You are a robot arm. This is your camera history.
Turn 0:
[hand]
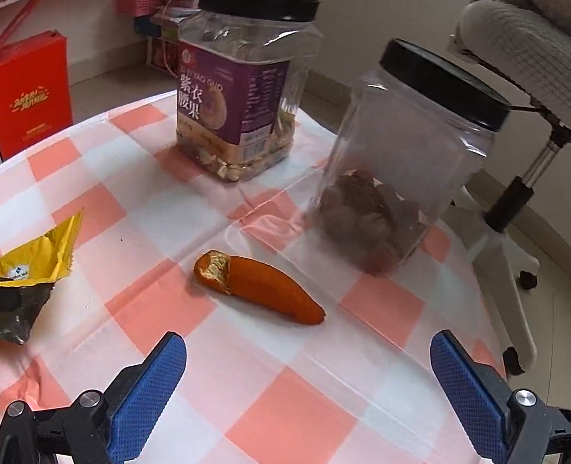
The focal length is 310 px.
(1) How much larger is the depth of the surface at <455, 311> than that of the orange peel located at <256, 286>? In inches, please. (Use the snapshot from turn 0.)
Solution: about 1.4 inches
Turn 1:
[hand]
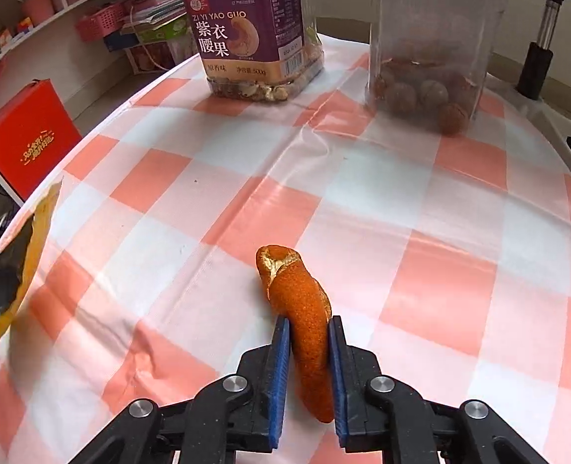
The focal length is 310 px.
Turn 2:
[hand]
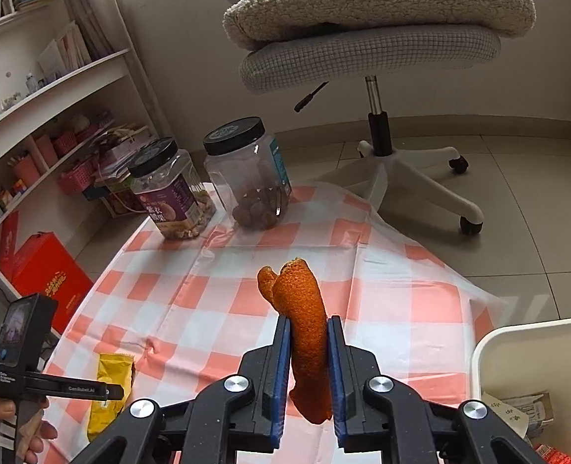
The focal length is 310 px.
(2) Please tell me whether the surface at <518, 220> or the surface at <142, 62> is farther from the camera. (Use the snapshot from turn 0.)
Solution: the surface at <142, 62>
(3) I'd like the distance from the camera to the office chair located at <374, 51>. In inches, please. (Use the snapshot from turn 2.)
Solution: about 14.9 inches
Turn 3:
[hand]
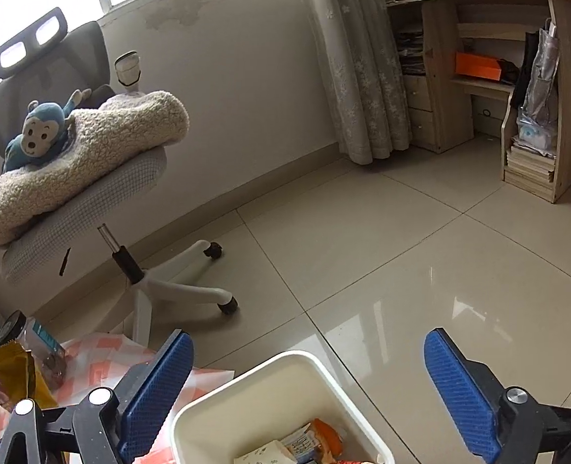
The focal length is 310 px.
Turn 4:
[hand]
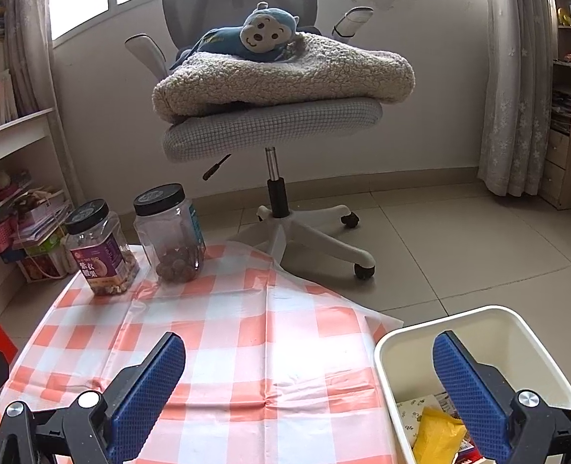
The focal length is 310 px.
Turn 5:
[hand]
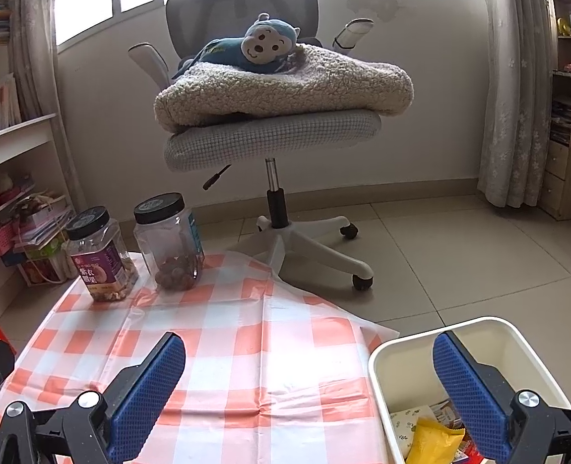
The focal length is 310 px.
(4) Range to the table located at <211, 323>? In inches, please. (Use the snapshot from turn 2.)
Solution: about 14.5 inches
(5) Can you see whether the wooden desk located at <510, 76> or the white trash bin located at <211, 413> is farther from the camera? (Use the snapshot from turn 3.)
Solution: the wooden desk
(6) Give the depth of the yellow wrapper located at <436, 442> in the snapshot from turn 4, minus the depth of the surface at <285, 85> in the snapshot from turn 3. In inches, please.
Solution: -37.8 inches
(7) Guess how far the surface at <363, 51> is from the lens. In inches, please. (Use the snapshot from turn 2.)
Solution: about 15.0 inches
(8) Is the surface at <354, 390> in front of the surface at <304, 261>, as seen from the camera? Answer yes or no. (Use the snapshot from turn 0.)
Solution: yes
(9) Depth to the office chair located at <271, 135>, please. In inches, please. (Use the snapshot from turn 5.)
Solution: about 21.6 inches
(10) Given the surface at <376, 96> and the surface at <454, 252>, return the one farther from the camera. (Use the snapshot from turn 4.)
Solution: the surface at <454, 252>
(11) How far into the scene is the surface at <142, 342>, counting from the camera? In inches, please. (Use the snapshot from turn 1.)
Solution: about 5.7 inches
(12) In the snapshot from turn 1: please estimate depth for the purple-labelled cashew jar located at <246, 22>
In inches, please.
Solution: about 7.5 inches
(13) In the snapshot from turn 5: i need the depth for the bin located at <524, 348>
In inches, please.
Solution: about 11.4 inches
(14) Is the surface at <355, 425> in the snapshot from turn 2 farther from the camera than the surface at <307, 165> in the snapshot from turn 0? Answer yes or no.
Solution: no
